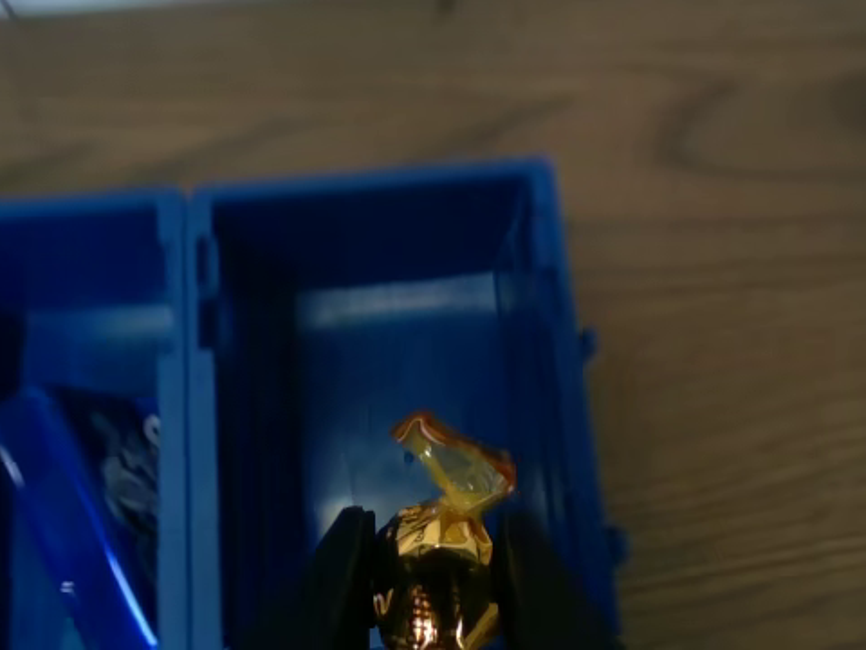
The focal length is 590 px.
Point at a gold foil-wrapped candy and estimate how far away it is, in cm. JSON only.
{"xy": [433, 603], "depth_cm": 7.9}
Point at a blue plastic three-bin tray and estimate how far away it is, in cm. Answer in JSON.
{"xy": [309, 307], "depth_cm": 22.8}
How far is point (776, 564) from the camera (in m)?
0.224
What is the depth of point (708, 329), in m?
0.244
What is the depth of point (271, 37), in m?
0.262
